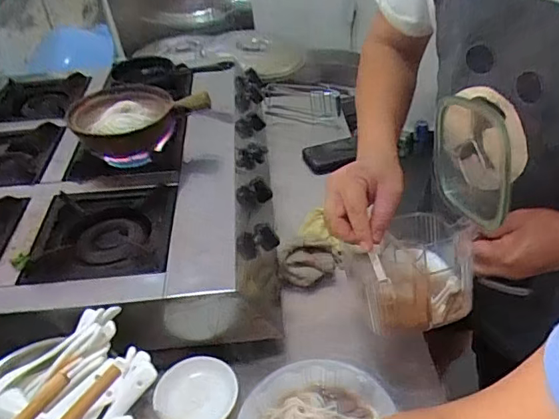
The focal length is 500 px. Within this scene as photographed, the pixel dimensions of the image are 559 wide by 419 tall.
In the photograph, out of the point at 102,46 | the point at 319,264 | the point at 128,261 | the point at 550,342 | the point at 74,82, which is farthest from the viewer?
the point at 102,46

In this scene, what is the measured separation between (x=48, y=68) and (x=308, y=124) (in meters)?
0.72

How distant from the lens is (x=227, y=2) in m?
1.88

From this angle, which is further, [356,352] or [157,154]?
[157,154]

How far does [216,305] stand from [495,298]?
40.1cm

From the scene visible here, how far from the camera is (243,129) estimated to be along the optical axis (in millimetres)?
913

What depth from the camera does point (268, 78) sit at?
75.41 inches

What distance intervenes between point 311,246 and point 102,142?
0.35 m

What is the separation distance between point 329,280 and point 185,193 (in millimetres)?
246

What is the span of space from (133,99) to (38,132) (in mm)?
215

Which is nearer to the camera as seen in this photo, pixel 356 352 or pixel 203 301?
pixel 203 301

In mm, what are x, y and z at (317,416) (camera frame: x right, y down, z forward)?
(40, 218, 534)

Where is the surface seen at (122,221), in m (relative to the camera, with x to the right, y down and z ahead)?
(-0.218, 0.017, 0.700)

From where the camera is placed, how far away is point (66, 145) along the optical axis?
0.83 meters

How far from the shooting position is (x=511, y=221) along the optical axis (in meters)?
0.56

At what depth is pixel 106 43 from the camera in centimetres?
119.2

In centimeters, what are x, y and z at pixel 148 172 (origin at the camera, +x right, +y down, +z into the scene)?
(-20.8, -5.8, 79.7)

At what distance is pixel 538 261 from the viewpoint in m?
0.55

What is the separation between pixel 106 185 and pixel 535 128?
58.8 cm

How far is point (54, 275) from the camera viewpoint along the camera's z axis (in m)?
0.61

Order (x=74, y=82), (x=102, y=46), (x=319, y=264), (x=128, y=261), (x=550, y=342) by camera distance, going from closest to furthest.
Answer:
(x=550, y=342) → (x=128, y=261) → (x=319, y=264) → (x=74, y=82) → (x=102, y=46)

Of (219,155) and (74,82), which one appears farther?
(74,82)

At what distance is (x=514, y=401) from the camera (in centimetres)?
26.9
